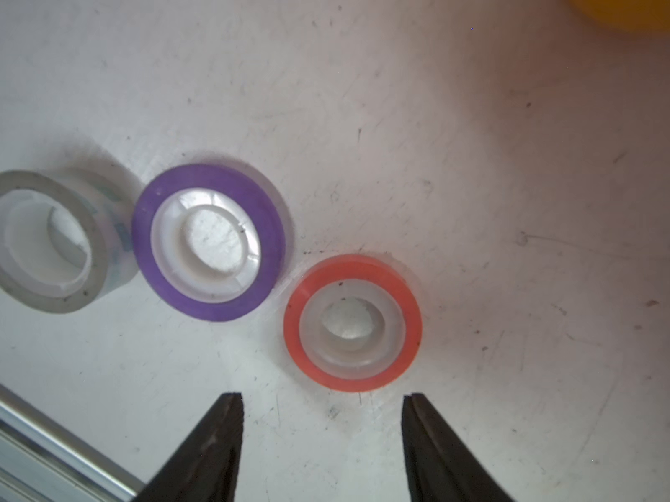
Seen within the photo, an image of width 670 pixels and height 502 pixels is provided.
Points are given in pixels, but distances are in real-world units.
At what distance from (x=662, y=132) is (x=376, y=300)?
0.343 ft

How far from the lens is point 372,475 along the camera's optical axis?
137 mm

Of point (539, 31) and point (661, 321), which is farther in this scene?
point (661, 321)

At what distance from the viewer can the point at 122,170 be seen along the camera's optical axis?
0.333 ft

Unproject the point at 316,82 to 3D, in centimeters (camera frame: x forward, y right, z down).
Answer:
(9.1, -0.6, -5.1)

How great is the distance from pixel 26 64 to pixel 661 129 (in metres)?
0.21

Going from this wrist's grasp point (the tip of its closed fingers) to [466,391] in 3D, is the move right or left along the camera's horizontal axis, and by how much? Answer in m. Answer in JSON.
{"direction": "right", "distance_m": 0.057}

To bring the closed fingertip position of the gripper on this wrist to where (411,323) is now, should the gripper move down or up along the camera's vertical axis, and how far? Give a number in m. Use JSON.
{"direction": "up", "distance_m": 0.025}

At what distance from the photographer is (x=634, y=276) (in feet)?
0.34

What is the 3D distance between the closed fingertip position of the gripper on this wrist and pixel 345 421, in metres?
0.04

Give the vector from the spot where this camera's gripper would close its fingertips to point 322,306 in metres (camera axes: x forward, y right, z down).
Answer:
(0.016, -0.004, -0.030)

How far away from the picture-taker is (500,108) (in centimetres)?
9.2

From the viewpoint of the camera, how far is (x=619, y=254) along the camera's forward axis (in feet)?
0.34

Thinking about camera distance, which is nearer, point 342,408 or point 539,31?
point 539,31

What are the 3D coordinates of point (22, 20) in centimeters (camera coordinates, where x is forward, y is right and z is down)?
(8.9, -10.1, -7.0)

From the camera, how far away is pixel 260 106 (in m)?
0.09

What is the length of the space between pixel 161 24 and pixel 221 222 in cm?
6.1

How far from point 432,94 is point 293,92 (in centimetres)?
4.5

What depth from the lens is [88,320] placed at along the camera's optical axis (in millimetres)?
119

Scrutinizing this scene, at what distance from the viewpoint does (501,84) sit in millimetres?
90

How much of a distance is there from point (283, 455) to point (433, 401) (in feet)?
0.25

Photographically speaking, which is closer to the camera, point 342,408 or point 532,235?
point 532,235

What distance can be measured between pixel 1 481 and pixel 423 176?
255 millimetres

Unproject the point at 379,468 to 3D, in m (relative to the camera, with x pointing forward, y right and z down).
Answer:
(0.136, 0.021, 0.098)

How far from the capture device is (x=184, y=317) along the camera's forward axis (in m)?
0.12
